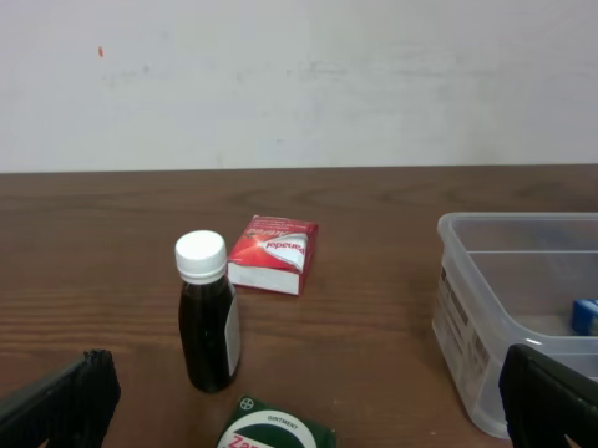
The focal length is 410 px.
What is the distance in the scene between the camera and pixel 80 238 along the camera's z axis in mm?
449

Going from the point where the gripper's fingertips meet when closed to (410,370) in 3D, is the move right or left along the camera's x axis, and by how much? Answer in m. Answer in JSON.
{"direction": "right", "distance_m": 0.084}

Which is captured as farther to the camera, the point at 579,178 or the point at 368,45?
the point at 579,178

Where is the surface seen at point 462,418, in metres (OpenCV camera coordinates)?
(0.110, 0.131, 0.269)

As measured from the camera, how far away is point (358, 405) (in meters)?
0.277

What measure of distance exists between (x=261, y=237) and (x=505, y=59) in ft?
1.433

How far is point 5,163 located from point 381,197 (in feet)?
1.775

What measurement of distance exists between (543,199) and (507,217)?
310 millimetres

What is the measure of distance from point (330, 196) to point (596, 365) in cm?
38.1

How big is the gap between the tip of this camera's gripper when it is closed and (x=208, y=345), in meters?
0.180

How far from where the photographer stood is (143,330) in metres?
0.333

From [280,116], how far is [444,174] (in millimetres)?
258

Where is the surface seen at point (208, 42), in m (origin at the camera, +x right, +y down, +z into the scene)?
(-0.117, -0.234, 0.521)

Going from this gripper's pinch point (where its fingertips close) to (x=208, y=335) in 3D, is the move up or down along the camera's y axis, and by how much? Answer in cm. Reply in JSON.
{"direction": "down", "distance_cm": 3.7}

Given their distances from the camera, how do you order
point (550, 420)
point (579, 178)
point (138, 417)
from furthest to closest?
point (579, 178), point (138, 417), point (550, 420)

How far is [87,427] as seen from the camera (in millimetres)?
84

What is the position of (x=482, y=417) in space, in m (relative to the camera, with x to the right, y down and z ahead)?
(0.115, 0.122, 0.251)

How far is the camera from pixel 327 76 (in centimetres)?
55.2

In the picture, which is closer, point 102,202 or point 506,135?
point 102,202

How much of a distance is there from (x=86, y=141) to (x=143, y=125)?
87mm

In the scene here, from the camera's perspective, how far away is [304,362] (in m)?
0.308

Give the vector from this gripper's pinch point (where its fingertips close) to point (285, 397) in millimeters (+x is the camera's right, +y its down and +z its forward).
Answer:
(-9, 88, 187)

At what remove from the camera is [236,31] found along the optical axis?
51.6cm

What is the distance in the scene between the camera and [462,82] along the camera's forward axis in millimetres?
569

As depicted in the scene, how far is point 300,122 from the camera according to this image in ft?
1.910

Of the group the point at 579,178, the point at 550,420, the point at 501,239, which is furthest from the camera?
the point at 579,178

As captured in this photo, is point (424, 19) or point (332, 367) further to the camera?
point (424, 19)
